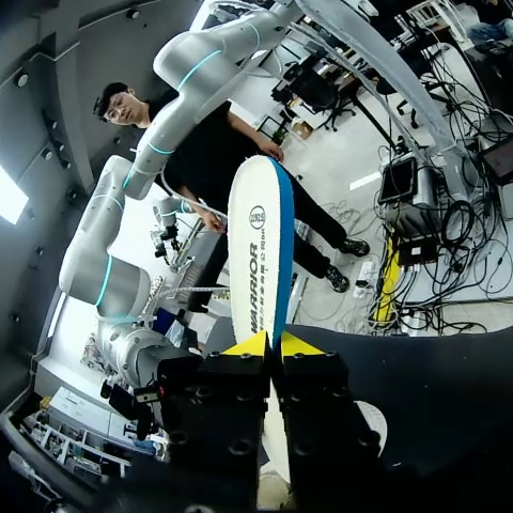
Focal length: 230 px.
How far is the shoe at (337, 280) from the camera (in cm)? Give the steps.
Real size ≈ 17.9 cm
Edges: (327, 270), (347, 290)
Size in the image = √((347 − 327)² + (290 − 270)²) = 28 px
Depth = focal length × real size ÷ size in the image = 230 × 17.9 ÷ 28 = 147.0 cm
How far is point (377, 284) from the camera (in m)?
1.121
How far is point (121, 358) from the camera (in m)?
0.222
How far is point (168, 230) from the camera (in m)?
1.316
